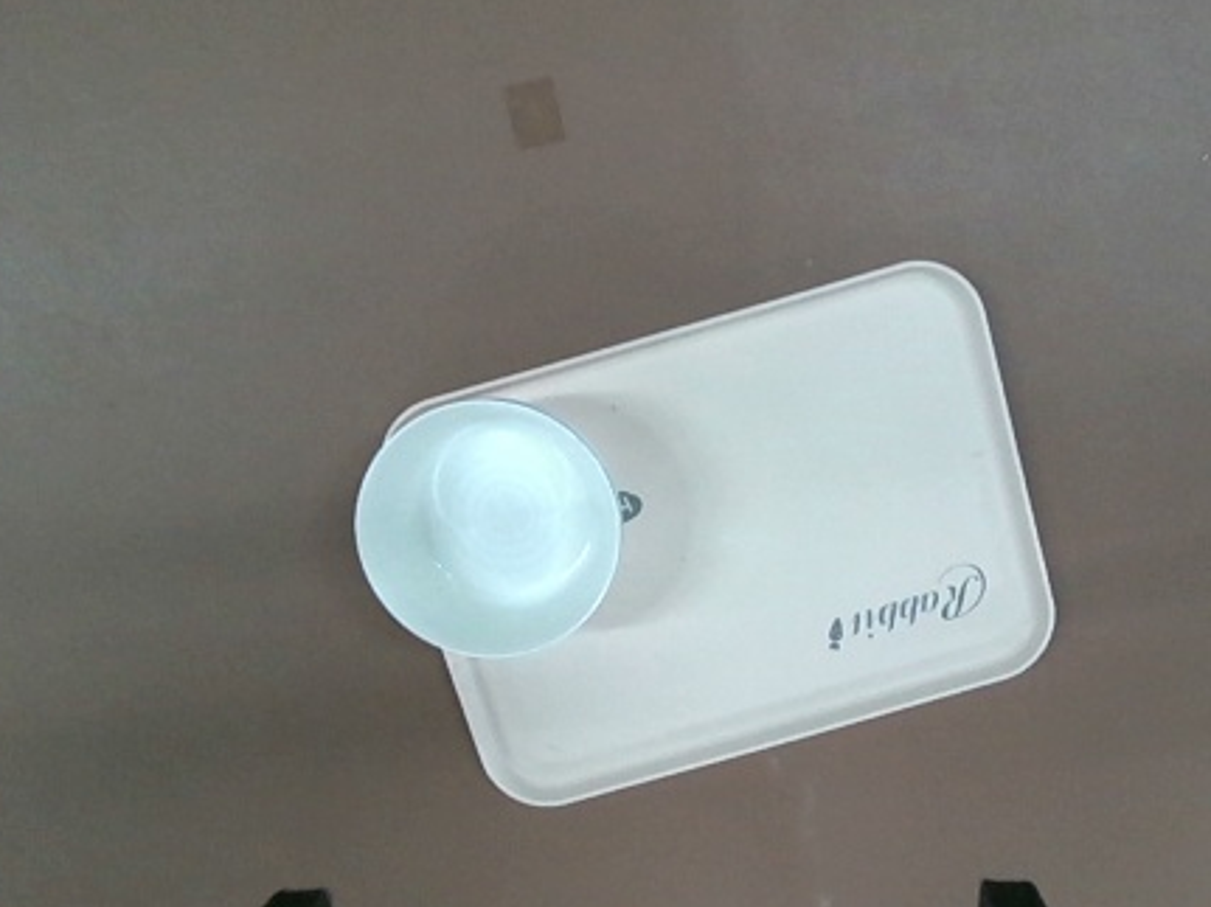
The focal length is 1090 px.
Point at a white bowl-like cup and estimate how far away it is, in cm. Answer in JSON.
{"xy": [487, 518], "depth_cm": 52.9}
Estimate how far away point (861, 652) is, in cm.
56.7
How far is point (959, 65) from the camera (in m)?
0.519
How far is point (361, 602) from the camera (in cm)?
55.5
